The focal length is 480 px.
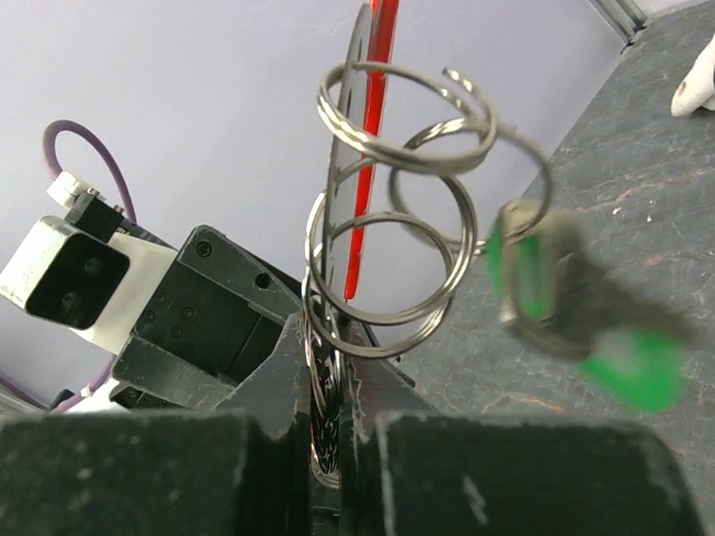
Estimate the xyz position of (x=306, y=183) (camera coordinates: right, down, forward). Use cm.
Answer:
(-7.7, -12.6, 72.1)

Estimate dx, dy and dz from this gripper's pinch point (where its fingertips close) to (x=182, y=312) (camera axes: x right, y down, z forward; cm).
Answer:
(-7.1, 0.3, 7.0)

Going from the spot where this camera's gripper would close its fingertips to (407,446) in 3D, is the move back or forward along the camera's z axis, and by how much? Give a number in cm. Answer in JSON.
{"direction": "back", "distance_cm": 11.7}

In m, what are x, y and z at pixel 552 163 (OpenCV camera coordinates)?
(0.281, -0.151, 0.712)

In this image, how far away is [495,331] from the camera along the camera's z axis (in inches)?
23.54

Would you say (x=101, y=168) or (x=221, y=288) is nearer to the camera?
(x=221, y=288)

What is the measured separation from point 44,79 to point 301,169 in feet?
1.167

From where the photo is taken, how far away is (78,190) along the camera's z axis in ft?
0.719

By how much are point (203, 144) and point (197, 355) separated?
20.51 inches

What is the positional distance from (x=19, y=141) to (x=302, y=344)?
0.688 meters

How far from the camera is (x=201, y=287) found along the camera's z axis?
0.221 metres

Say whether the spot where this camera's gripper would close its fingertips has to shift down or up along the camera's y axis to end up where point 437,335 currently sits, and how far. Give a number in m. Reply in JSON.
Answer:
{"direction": "down", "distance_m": 0.079}

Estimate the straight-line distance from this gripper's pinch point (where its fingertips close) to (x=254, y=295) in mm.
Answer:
81

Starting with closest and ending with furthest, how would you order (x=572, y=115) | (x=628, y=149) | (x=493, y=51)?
(x=628, y=149) < (x=493, y=51) < (x=572, y=115)

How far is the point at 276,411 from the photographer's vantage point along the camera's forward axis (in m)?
0.075

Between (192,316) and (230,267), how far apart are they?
0.029 metres

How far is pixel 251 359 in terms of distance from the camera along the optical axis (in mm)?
222

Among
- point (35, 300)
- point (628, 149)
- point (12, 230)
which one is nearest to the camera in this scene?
point (35, 300)

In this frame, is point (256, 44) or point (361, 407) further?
point (256, 44)

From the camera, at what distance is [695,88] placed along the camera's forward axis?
49.5 cm

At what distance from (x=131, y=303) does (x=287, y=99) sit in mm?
531

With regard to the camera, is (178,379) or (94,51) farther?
(94,51)

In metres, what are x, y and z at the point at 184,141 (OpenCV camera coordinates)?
(-0.242, -0.177, 0.663)

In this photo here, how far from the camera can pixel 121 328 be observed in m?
0.220

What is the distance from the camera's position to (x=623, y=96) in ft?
2.187

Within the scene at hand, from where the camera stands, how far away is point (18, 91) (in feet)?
1.966

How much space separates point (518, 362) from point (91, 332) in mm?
444
